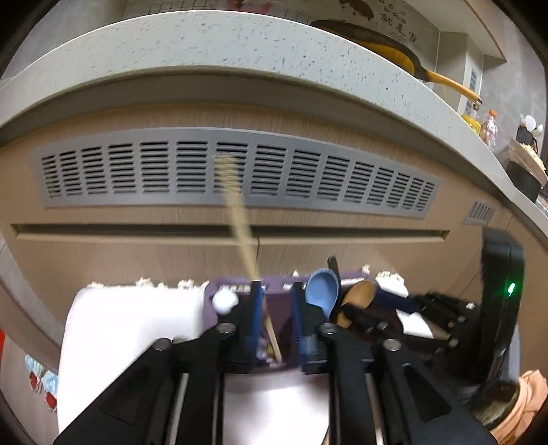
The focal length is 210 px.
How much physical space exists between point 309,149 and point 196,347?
0.179 meters

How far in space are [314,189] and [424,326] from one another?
307 mm

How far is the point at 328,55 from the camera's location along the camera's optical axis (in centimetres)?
11.4

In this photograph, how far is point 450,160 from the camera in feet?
0.748

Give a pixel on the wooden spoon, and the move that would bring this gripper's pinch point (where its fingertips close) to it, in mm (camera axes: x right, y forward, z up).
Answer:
(358,296), offset (74, 41, -23)

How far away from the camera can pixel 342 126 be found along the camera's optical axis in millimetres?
177

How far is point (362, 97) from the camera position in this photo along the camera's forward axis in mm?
144

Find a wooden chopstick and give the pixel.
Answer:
(239, 219)

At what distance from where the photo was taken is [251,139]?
16.8 cm

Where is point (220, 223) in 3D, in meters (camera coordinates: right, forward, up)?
(-0.055, 0.211, 0.008)

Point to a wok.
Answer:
(376,44)

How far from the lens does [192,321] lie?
0.226 m

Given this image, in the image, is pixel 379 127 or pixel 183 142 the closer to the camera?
pixel 183 142

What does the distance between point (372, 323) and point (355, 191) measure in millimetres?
147

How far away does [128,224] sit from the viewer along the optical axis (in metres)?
0.200

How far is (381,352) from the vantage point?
0.197 feet

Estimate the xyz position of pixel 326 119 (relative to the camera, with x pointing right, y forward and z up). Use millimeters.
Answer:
(47, 170, 103)

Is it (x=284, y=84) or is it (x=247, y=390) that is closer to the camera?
(x=284, y=84)

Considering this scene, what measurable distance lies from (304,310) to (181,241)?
0.563 ft

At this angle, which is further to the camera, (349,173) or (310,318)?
(349,173)
